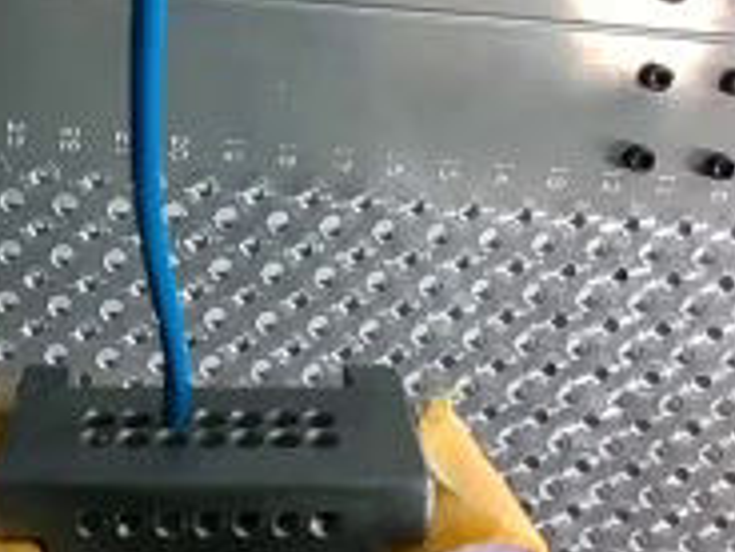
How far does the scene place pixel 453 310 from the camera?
47.2cm

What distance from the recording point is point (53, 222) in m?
0.44

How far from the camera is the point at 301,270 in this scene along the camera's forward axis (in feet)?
1.50

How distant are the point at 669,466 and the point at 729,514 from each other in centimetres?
3.4

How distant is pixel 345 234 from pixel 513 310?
0.07 metres

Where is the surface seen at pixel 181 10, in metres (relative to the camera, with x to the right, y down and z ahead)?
(-0.065, -0.094, 0.419)

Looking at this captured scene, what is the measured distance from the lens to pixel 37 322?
0.45 meters

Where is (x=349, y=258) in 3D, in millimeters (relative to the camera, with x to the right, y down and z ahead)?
(-7, -7, 460)

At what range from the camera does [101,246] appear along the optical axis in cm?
44.2

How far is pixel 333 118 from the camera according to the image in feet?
1.44

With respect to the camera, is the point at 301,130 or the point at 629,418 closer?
the point at 301,130

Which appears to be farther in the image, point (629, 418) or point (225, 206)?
point (629, 418)

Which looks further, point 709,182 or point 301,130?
point 709,182

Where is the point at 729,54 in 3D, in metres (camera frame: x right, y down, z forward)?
(0.127, -0.079, 0.454)

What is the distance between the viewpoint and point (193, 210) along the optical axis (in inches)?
17.43

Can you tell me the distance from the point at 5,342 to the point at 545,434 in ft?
0.71

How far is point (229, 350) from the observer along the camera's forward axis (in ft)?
1.52

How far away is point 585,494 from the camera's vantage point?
503 mm

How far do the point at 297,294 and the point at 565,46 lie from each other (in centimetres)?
13.2

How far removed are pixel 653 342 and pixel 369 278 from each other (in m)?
0.11

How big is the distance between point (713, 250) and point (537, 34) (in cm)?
10.9
